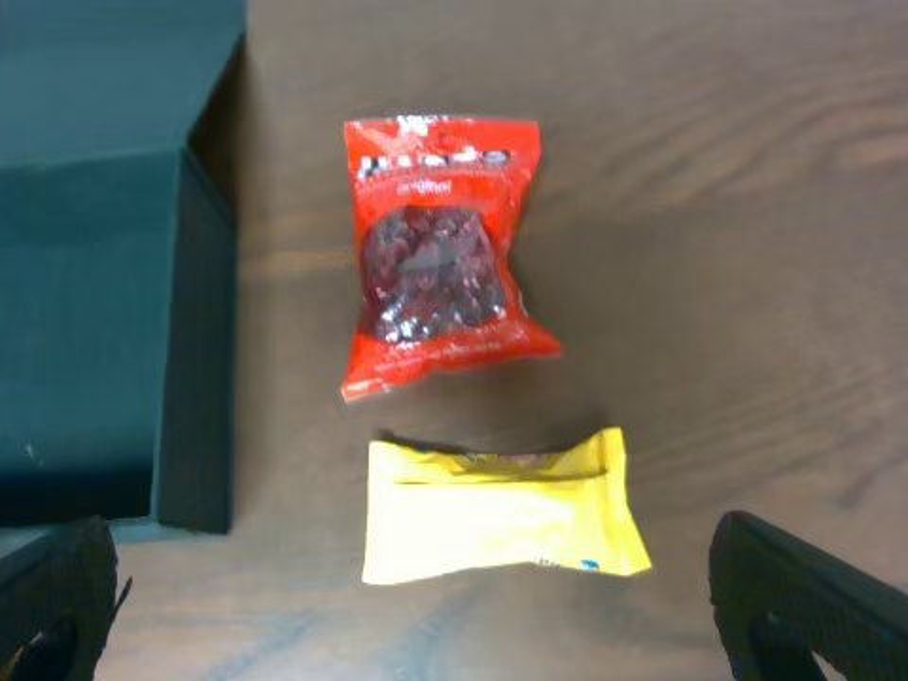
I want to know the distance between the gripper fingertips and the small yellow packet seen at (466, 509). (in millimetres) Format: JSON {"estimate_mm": 192}
